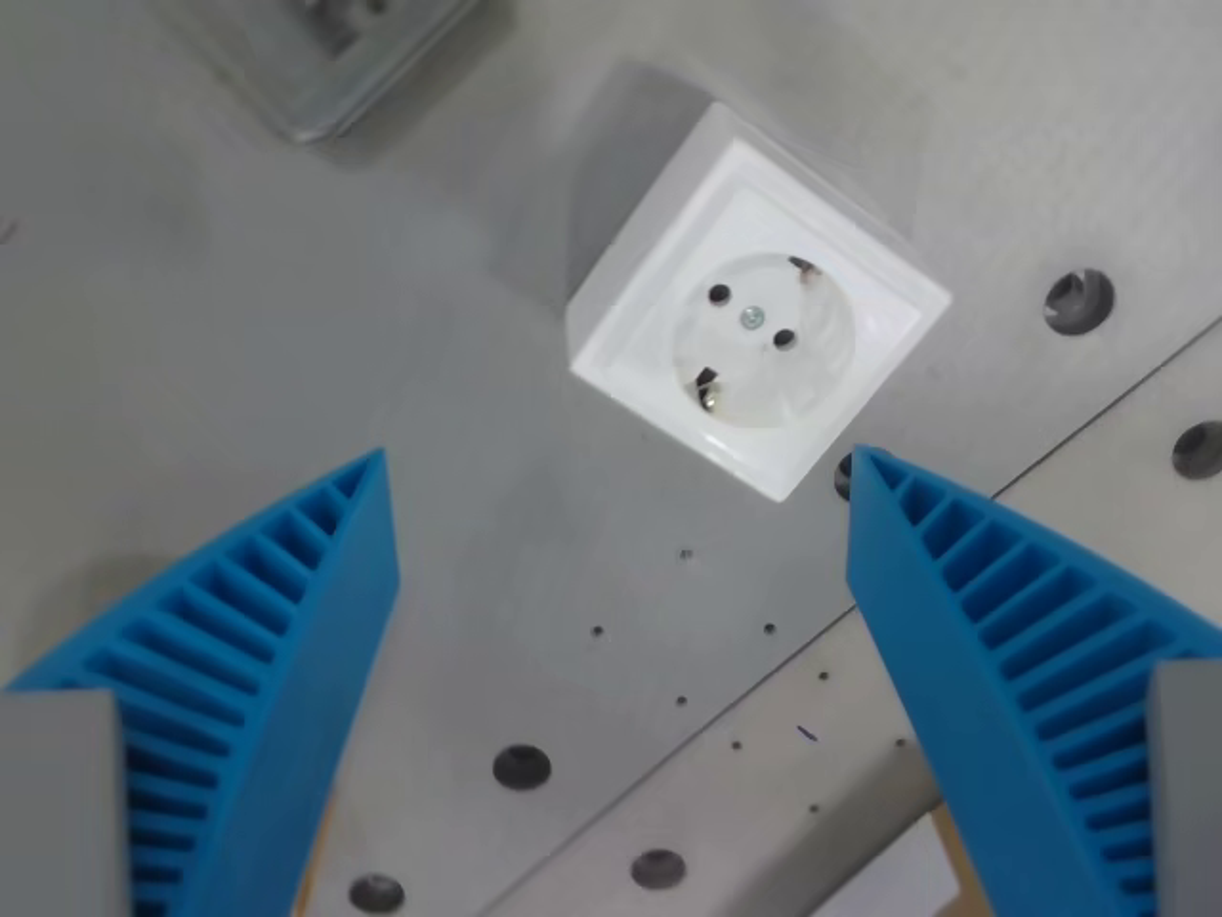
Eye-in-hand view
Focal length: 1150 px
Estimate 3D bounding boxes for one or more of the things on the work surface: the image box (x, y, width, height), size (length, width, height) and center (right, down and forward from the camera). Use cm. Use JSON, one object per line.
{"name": "white power socket", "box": [567, 103, 384, 398], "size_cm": [6.2, 6.2, 5.1], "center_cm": [3.1, -3.9, 27.2]}

